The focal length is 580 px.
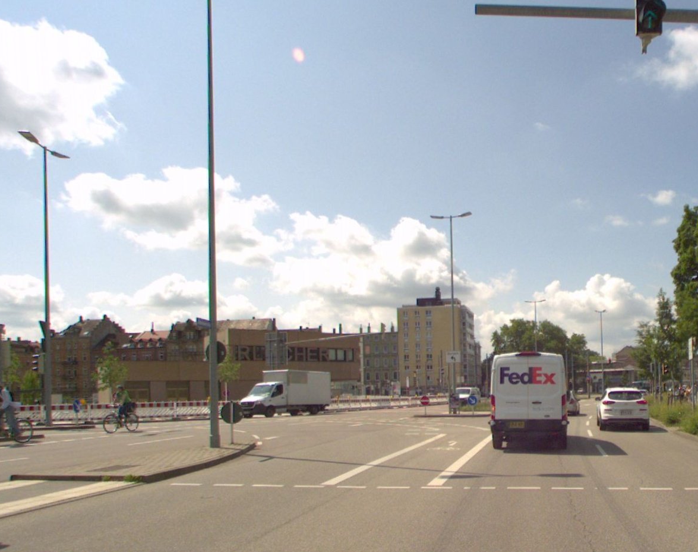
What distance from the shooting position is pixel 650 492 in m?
7.41

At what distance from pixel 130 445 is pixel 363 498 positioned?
1204cm

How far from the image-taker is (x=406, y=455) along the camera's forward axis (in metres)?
13.5

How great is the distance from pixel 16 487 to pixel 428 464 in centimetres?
686

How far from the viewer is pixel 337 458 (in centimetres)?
1331

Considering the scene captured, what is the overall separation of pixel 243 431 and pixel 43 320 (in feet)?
37.6

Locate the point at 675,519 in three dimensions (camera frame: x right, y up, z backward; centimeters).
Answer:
(372, -272, -567)

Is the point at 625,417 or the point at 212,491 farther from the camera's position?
the point at 625,417

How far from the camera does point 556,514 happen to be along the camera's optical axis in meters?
6.38

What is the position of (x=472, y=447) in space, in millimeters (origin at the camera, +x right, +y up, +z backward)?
(3269, -4470, -14795)

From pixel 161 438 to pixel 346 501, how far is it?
46.4 ft

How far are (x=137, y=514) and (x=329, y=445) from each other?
30.0 feet

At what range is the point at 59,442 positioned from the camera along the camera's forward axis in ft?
67.1

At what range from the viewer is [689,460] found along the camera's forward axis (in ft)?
34.6

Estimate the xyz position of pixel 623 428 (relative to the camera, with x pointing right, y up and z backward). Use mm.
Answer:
(10489, -5598, -20001)

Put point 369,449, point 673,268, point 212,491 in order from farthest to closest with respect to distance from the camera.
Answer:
point 673,268, point 369,449, point 212,491

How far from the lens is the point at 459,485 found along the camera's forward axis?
29.3ft

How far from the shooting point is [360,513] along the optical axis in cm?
739

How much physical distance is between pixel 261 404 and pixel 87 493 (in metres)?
28.3

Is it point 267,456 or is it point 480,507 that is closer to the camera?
point 480,507

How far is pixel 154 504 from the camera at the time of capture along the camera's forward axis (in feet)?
27.7

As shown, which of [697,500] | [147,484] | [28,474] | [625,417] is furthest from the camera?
[625,417]

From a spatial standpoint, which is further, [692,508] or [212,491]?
[212,491]
